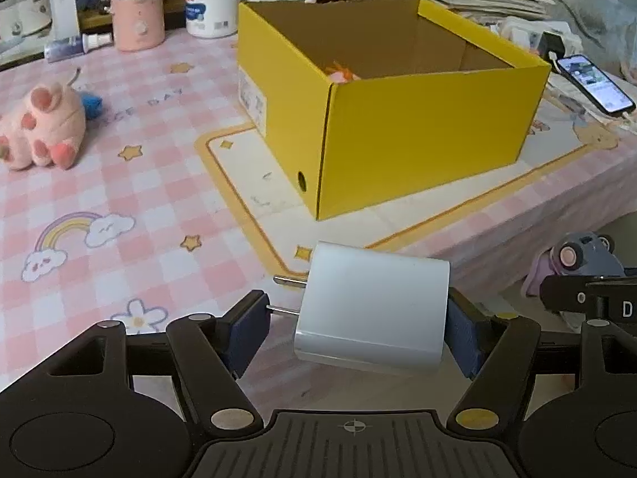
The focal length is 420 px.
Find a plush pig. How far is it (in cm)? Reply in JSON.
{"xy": [40, 129], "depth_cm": 30.8}
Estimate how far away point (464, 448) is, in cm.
5.3
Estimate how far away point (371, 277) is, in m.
0.14
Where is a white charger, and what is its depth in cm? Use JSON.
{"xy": [374, 307], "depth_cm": 13.3}
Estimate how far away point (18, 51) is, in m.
0.56
